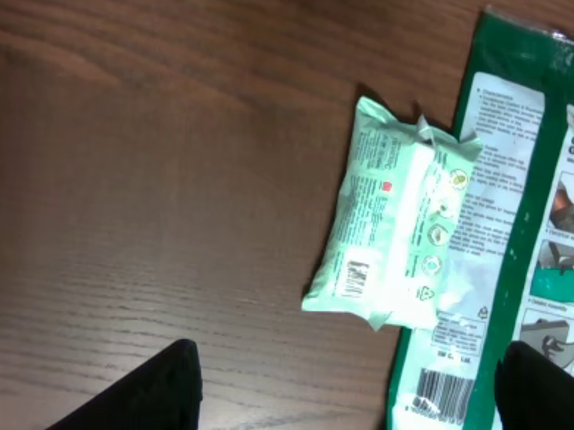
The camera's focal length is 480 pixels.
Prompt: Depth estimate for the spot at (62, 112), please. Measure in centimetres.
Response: 28 centimetres.

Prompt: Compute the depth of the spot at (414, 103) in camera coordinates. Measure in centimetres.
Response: 30 centimetres.

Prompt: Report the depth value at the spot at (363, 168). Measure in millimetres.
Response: 276 millimetres.

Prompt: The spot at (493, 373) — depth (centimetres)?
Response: 30 centimetres.

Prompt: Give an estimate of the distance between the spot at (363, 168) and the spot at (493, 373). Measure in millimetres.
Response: 162 millimetres.

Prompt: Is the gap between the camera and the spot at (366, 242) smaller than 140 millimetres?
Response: No.

